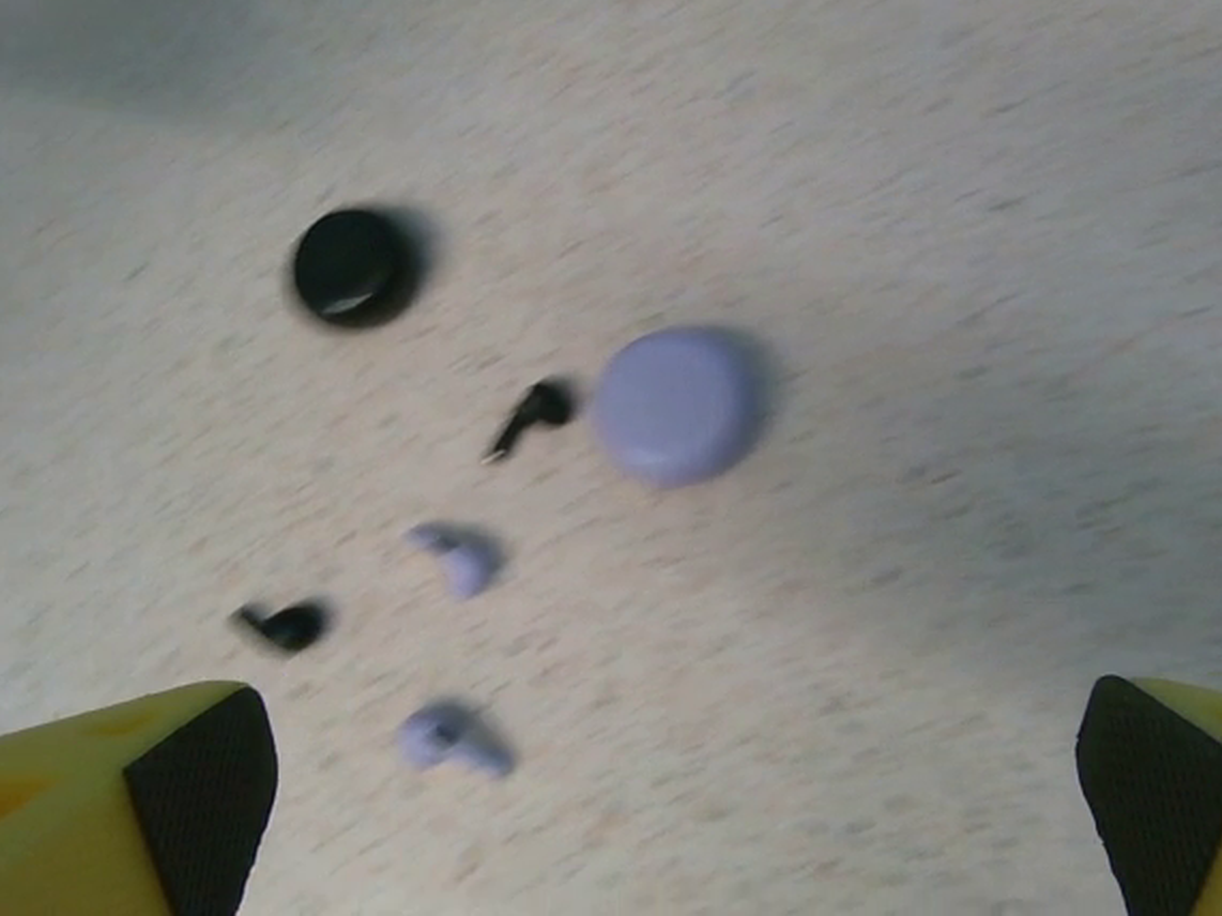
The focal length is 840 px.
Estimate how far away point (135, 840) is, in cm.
7.1
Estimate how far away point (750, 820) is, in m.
0.219
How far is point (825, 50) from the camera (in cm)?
31.1
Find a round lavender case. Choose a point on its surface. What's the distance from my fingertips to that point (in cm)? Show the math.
Where the fingertips would meet: pixel (674, 722), depth ≈ 9.3 cm
Round lavender case: pixel (675, 401), depth ≈ 24.8 cm
Forward = object depth - fingertip depth = 24.8 - 9.3 = 15.5 cm
Right of the fingertips ≈ 0.2 cm
Down from the fingertips ≈ -3.7 cm
Total distance = sqrt(forward^2 + right^2 + down^2) = sqrt(15.5^2 + 0.2^2 + (-3.7)^2) = 15.9 cm
